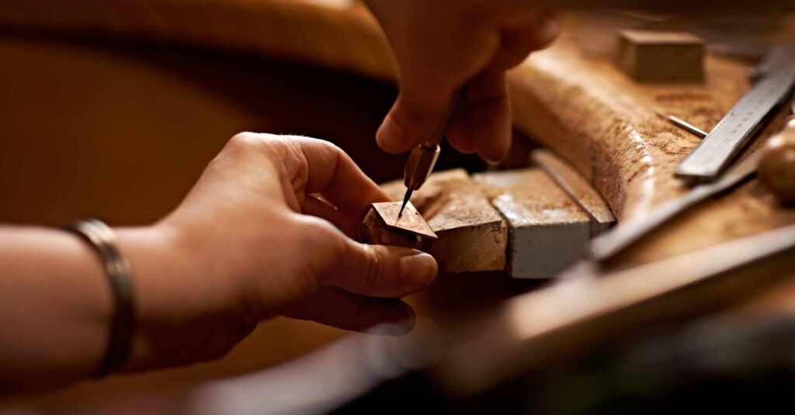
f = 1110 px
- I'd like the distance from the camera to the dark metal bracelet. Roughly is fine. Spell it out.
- Eighteen inches.
